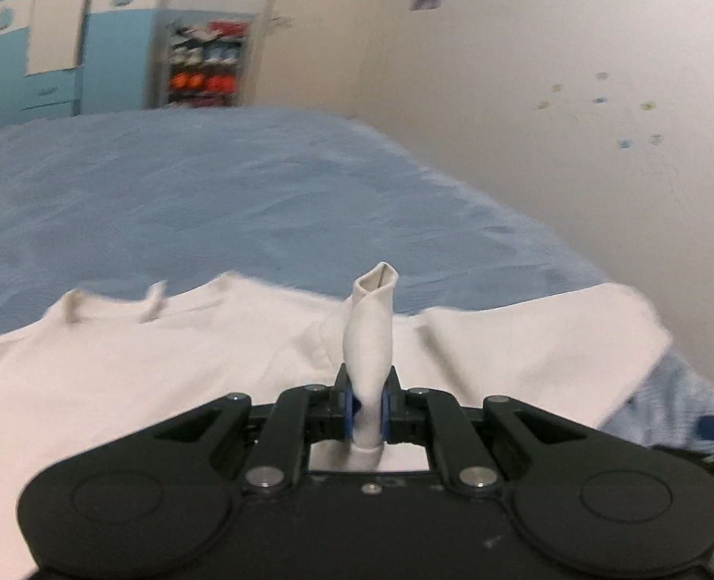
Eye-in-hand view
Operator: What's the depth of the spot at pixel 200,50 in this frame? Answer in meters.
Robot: The image puts the spot at pixel 200,50 at a depth of 1.58 meters.
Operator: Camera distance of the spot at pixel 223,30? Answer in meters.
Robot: From where the picture was taken, the spot at pixel 223,30 is about 1.59 meters away.
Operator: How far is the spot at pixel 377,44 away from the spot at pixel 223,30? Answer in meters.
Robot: As the crow flies, the spot at pixel 377,44 to the spot at pixel 223,30 is 1.01 meters.
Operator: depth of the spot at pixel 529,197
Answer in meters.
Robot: The image puts the spot at pixel 529,197 at a depth of 1.36 meters.
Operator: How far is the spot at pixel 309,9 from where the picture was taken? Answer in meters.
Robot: Looking through the camera, the spot at pixel 309,9 is about 1.71 meters away.
